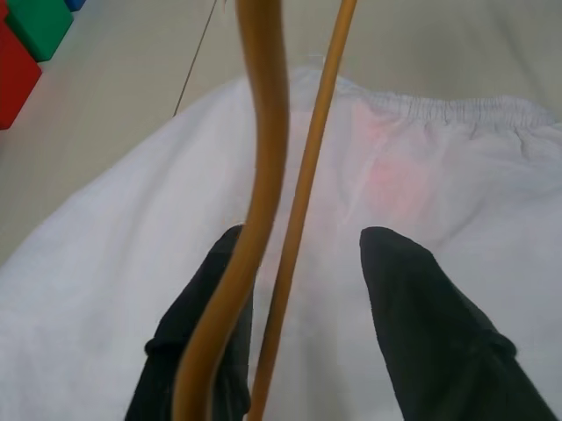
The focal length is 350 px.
Query: The shorts at (x=438, y=176) is less than 10 cm from camera, true? (Y/N)
Result: N
Query: I want the one farther from the camera, the spot at (x=517, y=76) or the spot at (x=449, y=289).
Result: the spot at (x=517, y=76)
Query: The shorts at (x=438, y=176) and the spot at (x=483, y=123): distance?
Result: 6.2 cm
Query: Of the spot at (x=483, y=123) and the spot at (x=91, y=297), is the latter farther from the camera? (Y/N)
Result: N
Query: Which is nearer to the camera, would you say: the spot at (x=234, y=153) or the spot at (x=123, y=106)?
Result: the spot at (x=234, y=153)
Query: Using depth, how far is the spot at (x=517, y=76) from the spot at (x=91, y=297)?
Result: 35.8 cm
Query: Check: the spot at (x=171, y=282) nearer than 40 cm to camera? (Y/N)
Result: Y
